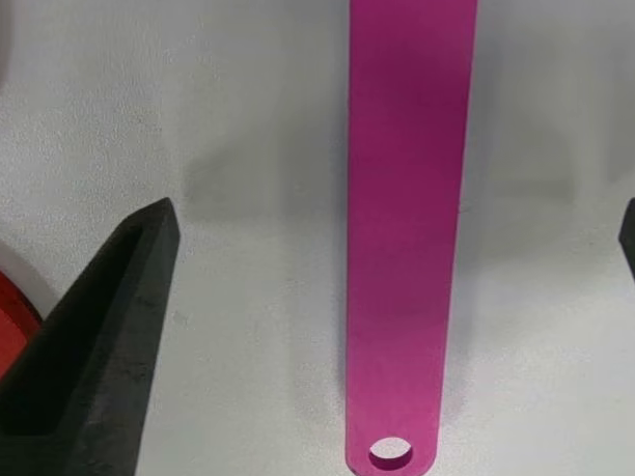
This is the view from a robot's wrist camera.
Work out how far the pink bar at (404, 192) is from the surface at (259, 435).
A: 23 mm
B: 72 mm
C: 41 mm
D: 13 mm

B

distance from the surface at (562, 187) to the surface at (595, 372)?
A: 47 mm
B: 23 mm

A

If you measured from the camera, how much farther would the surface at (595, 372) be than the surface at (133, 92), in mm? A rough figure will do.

25 mm

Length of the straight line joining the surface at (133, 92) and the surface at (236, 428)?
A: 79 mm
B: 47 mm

A

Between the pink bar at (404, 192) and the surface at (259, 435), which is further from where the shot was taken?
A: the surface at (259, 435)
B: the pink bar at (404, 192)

A

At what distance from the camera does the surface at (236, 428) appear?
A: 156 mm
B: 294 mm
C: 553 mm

A

